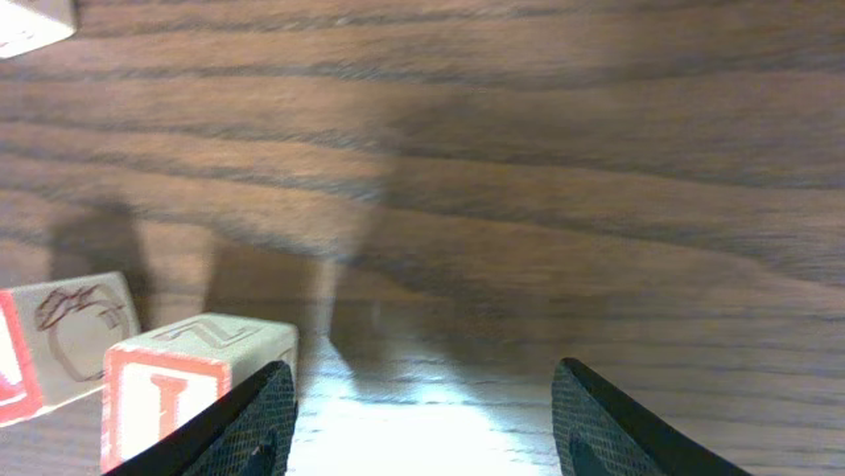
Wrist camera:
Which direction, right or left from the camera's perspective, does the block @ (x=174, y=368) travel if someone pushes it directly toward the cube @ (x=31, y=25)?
left
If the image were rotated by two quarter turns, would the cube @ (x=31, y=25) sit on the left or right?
right
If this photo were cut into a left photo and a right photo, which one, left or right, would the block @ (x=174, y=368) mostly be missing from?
right
